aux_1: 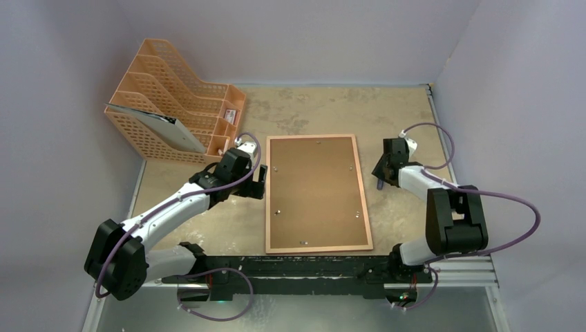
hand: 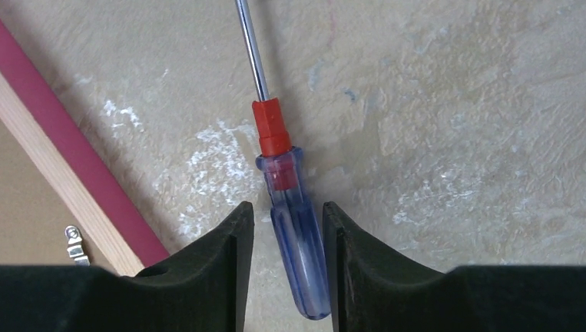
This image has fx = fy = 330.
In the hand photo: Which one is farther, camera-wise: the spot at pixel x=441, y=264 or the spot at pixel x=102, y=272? The spot at pixel x=441, y=264.
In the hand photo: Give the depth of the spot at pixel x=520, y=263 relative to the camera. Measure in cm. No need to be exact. Approx. 15 centimetres.
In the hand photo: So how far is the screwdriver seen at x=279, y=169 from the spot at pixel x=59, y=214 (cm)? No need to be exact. Approx. 12 centimetres.
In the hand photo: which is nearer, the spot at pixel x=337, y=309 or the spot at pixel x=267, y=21 The spot at pixel x=337, y=309.
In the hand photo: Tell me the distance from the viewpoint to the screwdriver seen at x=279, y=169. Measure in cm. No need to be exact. Approx. 14 centimetres.
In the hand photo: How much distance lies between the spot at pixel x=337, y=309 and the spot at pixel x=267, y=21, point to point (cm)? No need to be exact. Approx. 11 centimetres.
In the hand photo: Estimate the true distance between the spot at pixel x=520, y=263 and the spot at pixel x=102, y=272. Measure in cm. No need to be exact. Approx. 17 centimetres.
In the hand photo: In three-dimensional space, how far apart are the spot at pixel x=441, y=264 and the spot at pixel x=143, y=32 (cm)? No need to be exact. Approx. 17 centimetres.
